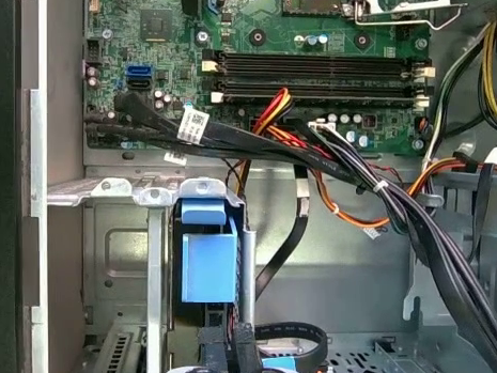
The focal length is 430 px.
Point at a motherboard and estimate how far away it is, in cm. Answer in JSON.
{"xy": [217, 8], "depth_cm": 29.5}
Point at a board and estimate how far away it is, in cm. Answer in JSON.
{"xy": [141, 26], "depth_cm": 29.3}
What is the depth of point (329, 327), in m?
0.328
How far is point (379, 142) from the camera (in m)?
0.305
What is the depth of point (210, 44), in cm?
29.6
